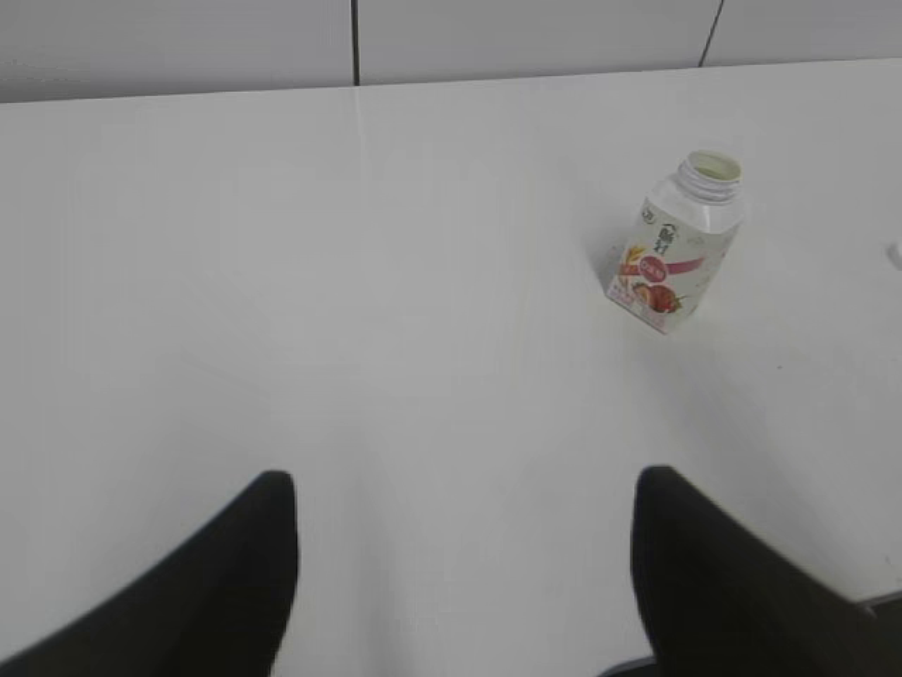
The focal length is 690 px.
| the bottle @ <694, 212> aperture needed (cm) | 6 |
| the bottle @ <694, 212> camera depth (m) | 0.41 |
